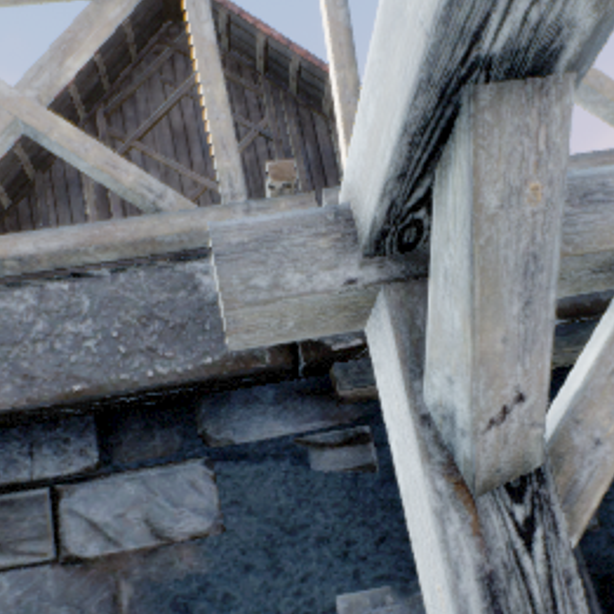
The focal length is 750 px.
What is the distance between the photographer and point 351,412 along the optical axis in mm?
2416

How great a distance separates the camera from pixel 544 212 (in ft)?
4.01

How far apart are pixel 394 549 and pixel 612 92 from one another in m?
1.76

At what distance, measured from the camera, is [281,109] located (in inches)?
377

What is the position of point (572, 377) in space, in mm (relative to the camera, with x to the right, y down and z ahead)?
(603, 169, 1691)

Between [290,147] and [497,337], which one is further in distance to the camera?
[290,147]

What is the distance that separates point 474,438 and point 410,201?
443 mm

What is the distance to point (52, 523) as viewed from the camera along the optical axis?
2.20 metres

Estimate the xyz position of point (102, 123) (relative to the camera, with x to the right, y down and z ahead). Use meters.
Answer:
(-2.33, -1.98, 9.31)

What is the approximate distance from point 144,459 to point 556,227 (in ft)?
5.01

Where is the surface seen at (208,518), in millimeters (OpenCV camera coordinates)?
(-300, 651, 2216)

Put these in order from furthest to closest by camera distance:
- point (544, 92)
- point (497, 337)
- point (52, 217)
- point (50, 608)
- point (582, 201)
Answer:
1. point (52, 217)
2. point (50, 608)
3. point (582, 201)
4. point (497, 337)
5. point (544, 92)

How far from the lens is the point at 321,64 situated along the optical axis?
29.6 ft

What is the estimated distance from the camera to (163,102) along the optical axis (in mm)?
9503

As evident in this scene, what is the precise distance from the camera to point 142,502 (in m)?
2.24

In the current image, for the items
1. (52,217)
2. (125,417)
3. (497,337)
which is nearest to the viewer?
(497,337)

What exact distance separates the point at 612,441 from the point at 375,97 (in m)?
0.83

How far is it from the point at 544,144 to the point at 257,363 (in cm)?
127

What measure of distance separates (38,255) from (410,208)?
1.42 m

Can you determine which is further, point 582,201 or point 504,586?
point 582,201

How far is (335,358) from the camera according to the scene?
234 centimetres

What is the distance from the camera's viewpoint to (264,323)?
1.65m
